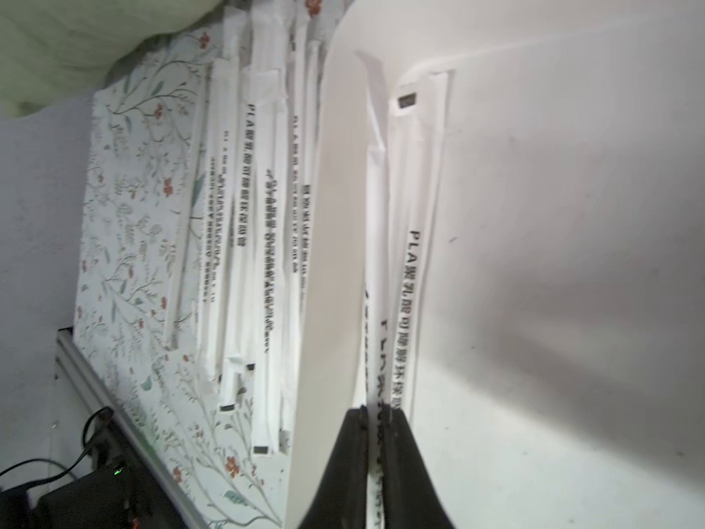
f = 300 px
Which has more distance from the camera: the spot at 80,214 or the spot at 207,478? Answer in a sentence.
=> The spot at 80,214 is further.
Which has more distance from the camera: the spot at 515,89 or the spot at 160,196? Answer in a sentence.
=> The spot at 160,196 is further.
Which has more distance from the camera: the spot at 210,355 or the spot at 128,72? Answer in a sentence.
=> The spot at 128,72 is further.
